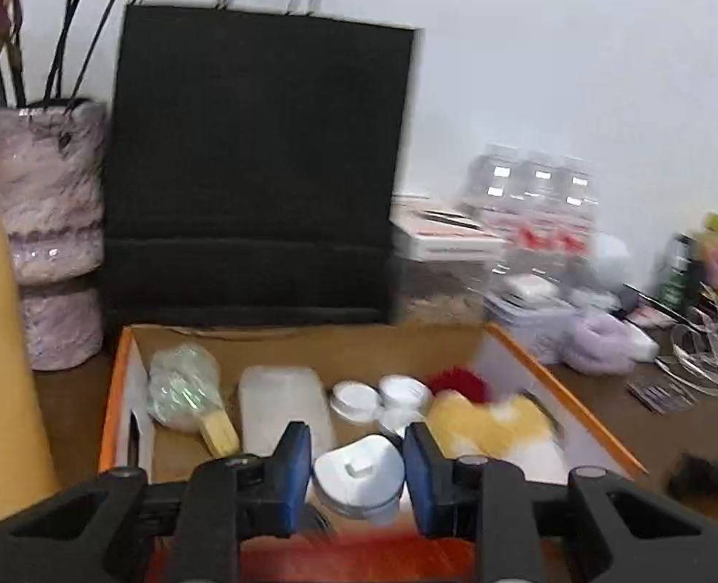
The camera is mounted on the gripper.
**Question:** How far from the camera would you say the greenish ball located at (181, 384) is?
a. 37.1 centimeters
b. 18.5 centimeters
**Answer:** a.

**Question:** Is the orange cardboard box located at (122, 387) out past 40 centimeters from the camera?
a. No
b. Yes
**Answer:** a.

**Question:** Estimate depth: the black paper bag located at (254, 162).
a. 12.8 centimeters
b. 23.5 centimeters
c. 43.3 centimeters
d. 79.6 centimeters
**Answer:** c.

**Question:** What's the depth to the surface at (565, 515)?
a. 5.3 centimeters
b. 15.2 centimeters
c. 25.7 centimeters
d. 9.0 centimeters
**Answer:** d.

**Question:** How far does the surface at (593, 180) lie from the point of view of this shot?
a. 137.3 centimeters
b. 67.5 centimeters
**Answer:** b.

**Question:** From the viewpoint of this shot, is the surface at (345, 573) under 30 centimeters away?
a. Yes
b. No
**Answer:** a.

